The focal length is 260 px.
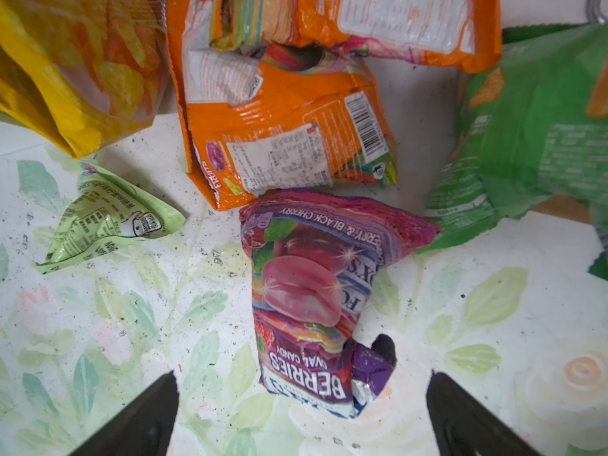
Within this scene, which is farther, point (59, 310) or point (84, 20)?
point (59, 310)

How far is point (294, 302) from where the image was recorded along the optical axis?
0.13 m

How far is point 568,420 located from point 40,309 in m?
0.44

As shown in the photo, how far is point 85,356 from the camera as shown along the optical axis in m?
0.22

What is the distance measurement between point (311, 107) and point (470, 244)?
14.3cm

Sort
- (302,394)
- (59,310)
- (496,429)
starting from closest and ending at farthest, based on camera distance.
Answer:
(496,429) → (302,394) → (59,310)

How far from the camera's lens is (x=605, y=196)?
95 mm

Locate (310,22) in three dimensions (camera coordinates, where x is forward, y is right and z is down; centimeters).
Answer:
(13.2, 0.3, -9.4)

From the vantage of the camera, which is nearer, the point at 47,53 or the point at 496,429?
the point at 496,429

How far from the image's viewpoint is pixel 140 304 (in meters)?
0.21

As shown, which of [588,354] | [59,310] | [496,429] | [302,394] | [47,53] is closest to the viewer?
[496,429]

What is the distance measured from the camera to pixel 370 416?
0.20 m

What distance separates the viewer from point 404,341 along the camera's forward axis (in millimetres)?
192

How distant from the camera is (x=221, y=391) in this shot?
0.21 metres

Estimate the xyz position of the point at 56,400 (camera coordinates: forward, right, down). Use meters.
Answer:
(0.229, -0.231, 0.151)

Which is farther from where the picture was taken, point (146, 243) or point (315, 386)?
point (146, 243)

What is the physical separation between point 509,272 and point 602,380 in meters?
0.10

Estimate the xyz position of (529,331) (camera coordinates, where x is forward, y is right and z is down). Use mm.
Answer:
(182, 163, 70)

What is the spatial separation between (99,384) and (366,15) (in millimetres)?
325

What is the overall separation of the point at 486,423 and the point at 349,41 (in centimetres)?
15.5

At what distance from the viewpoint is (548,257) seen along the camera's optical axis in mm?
179

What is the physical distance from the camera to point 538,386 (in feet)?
0.60

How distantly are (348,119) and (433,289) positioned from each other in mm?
129
